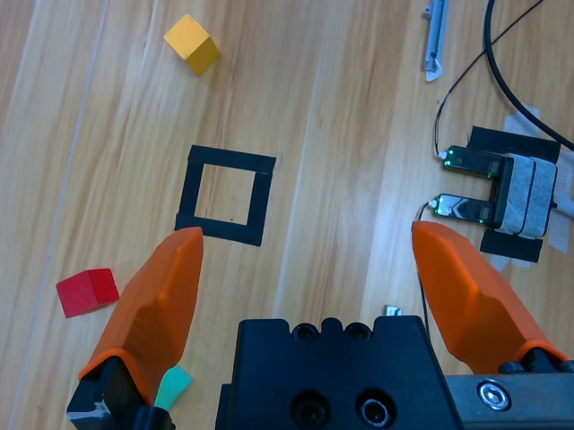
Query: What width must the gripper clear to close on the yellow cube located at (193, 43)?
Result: 3.9cm
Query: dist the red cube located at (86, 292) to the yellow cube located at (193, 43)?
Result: 29.3cm
